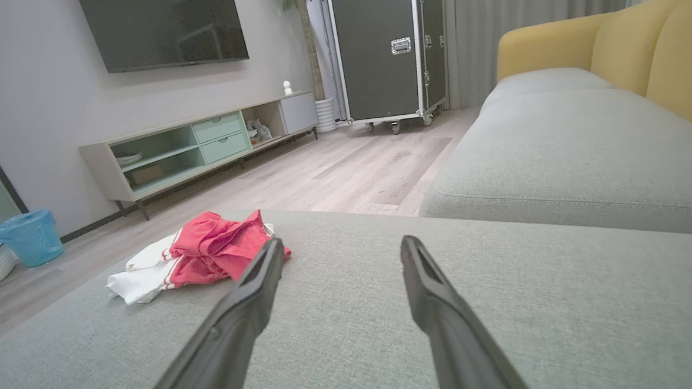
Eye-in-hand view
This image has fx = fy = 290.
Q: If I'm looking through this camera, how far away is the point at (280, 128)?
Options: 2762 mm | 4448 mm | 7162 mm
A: 2762 mm
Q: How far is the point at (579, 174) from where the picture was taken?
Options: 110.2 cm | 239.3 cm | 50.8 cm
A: 50.8 cm
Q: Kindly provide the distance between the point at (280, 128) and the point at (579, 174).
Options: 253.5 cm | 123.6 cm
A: 253.5 cm
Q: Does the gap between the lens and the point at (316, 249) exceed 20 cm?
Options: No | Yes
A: Yes
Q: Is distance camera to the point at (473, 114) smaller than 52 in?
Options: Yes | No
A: No
